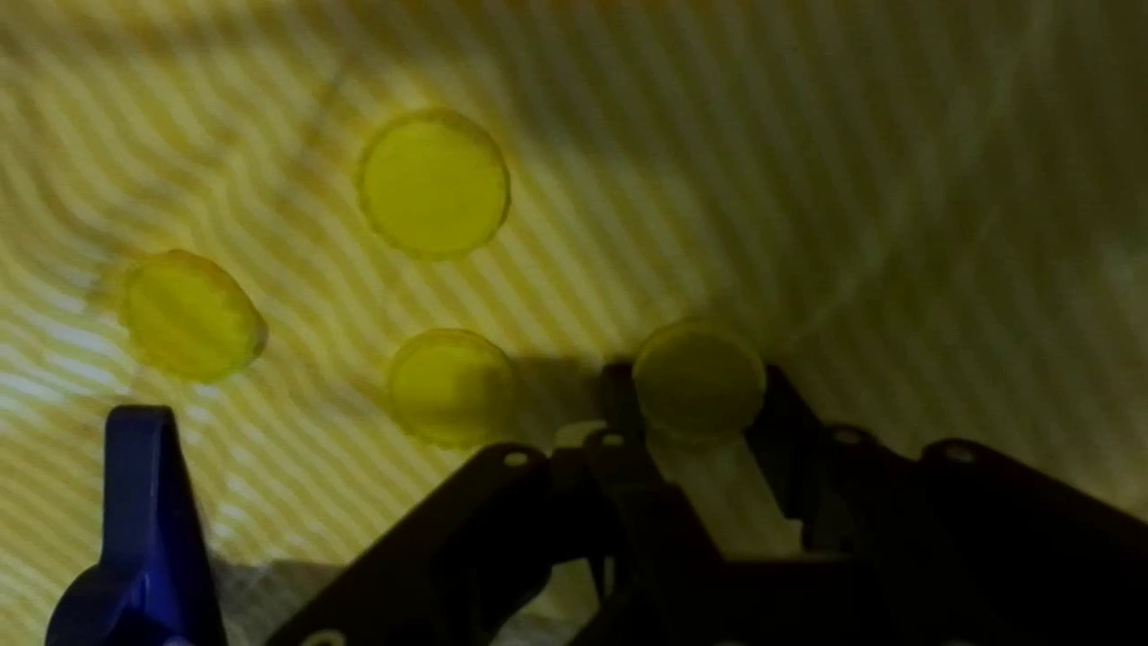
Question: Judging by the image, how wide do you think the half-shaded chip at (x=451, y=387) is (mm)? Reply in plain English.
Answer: I'd estimate 34 mm.

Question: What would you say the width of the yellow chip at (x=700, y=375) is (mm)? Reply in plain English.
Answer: Around 33 mm across.

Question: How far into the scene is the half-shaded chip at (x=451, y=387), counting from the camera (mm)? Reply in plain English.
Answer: 165 mm, roughly.

